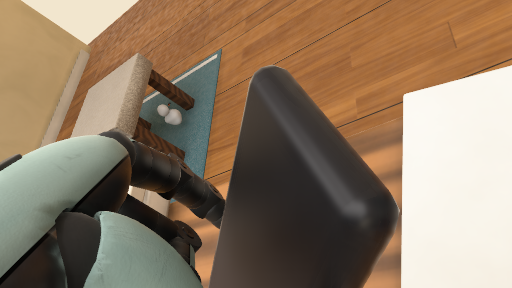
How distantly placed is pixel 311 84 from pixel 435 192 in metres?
1.43

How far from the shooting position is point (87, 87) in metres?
3.83

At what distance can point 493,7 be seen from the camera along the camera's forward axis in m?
1.30

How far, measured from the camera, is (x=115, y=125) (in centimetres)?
180.3

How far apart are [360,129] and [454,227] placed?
116.1 centimetres

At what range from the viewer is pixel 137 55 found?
80.76 inches

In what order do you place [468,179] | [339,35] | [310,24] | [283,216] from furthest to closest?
1. [310,24]
2. [339,35]
3. [468,179]
4. [283,216]

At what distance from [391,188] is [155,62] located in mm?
2853

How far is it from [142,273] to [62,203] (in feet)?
0.07

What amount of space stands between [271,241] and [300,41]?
6.141 feet

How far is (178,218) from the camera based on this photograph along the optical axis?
0.54 m

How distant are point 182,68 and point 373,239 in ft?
8.69

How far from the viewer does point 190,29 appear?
284.7cm

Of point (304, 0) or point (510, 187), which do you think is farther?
point (304, 0)

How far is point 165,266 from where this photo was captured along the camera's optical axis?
7.8 cm

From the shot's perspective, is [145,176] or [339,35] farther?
[339,35]

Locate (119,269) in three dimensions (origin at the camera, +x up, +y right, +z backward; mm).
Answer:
(-22, -24, -72)

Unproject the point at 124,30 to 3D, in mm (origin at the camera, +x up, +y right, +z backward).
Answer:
(1106, -1282, -3912)

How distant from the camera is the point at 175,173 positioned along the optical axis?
14.5 cm

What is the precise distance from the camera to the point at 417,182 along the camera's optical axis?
1.054ft

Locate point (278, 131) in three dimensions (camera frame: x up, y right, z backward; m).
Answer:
(0.003, 0.006, -0.109)

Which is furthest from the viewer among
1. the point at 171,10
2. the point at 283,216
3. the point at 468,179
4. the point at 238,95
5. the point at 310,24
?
the point at 171,10
